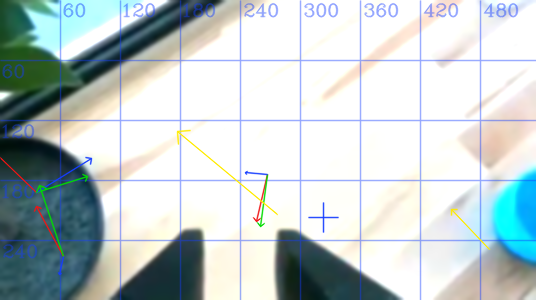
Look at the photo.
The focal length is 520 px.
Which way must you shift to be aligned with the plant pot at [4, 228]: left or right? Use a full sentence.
To bring the tool in line with the plant pot at [4, 228], nudge it left.
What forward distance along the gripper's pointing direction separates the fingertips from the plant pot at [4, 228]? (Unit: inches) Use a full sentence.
The forward offset of the plant pot at [4, 228] from the gripper's fingertips along the gripper's pointing direction is 7.2 inches.
